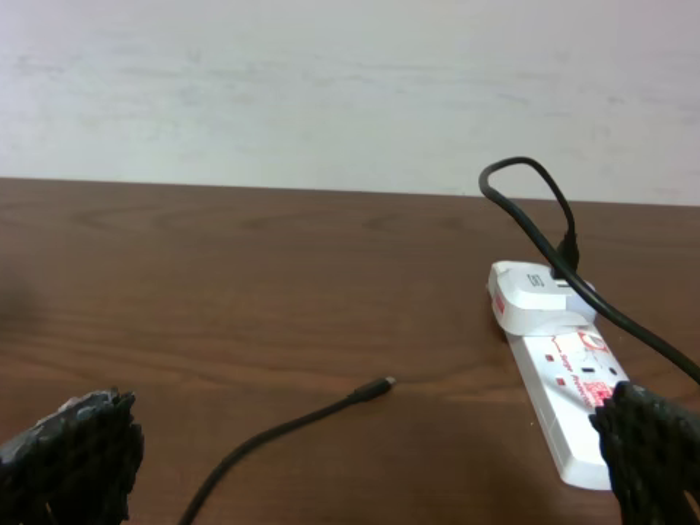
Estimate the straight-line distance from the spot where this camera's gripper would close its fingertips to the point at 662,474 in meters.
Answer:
0.052

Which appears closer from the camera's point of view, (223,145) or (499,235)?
(499,235)

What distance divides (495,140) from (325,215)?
224 mm

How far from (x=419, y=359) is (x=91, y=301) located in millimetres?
278

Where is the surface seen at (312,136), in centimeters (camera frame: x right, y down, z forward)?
(-4.5, -15.4, 57.6)

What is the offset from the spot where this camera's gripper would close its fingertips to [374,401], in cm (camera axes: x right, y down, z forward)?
(1.5, 5.7, 21.5)

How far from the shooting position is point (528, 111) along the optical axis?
1.798 feet

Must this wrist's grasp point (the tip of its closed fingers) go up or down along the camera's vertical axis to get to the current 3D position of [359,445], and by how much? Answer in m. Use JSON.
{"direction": "down", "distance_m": 0.074}

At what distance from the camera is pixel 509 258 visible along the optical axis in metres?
0.467

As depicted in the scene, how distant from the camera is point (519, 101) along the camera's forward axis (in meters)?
0.543

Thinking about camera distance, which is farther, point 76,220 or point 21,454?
point 76,220

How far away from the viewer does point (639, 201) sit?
0.592 m

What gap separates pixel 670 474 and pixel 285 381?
0.276 meters

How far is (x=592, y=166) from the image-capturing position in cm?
58.0

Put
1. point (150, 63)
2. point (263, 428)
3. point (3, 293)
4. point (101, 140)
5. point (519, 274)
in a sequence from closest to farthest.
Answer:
1. point (263, 428)
2. point (519, 274)
3. point (3, 293)
4. point (150, 63)
5. point (101, 140)

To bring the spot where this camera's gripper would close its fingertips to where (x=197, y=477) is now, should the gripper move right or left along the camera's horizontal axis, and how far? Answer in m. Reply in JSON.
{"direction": "left", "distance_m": 0.086}

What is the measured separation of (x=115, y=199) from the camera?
1.896 ft

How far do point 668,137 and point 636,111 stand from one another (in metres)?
0.056

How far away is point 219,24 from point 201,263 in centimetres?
27.0

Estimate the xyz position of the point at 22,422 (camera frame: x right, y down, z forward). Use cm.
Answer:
(-20.3, 9.9, 29.4)

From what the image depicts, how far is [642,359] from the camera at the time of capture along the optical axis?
34.4cm

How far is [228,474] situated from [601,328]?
0.300 metres

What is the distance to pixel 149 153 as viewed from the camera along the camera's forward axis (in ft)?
1.960

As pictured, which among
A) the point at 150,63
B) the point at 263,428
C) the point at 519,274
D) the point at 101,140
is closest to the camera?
the point at 263,428

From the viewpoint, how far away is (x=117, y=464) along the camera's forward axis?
91 millimetres

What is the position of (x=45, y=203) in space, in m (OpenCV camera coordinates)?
(-0.361, -0.070, 0.563)
